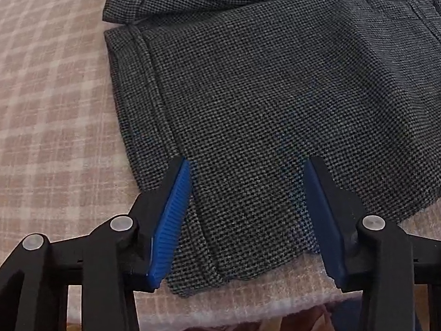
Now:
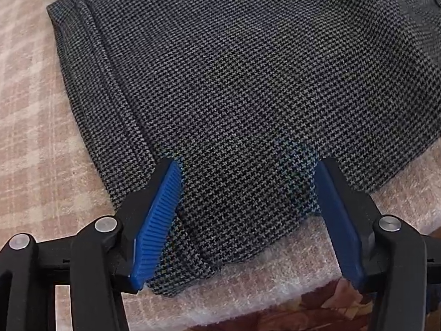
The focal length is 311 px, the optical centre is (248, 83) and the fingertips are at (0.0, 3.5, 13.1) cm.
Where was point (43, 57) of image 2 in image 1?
[96, 76]
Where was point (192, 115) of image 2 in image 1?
[226, 159]
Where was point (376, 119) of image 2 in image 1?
[368, 189]
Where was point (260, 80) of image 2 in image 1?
[285, 140]
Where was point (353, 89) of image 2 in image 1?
[356, 161]
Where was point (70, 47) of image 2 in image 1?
[126, 76]
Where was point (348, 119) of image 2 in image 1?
[346, 184]
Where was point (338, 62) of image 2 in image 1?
[349, 136]
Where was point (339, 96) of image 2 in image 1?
[344, 165]
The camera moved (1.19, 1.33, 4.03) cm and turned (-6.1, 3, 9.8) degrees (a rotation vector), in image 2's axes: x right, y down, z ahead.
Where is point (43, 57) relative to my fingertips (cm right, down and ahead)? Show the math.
In image 1: (96, 76)
Lens distortion: too large to triangulate
Depth: about 21.3 cm
Right of the camera: about -16.8 cm
Down from the camera: about -2.2 cm
Offset = (right, down, depth) - fingertips = (-16.8, -2.2, 21.3) - (0.0, 3.5, 13.1) = (-16.8, -5.7, 8.2) cm
Would closing now pinch that exact spot? no
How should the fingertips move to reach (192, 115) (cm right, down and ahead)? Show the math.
In image 1: (226, 159)
Lens distortion: small
With the camera's turn undone = (226, 159) rotated by (6.1, -3, -9.8) degrees = (221, 129)
Parallax in x = 221 - 192 = 29 px
Pixels from centre = 221 - 248 = -27 px
Depth = (focal length * move right - pixels from centre * move ahead) / parallax = (311 * 1.19 - (-27) * 4.03) / 29 = (370.09 - (-108.81)) / 29 = 478.9 / 29 = 16.5 cm
Right of the camera = (x - centre x) * depth / focal length = (192 - 248) * 16.5 / 311 = -3.0 cm
Down from the camera = (y - centre y) * depth / focal length = (115 - 83) * 16.5 / 311 = 1.7 cm
Offset = (right, down, depth) - fingertips = (-3.0, 1.7, 16.5) - (0.0, 3.5, 13.1) = (-3.0, -1.8, 3.4) cm
Would closing now pinch that exact spot? no
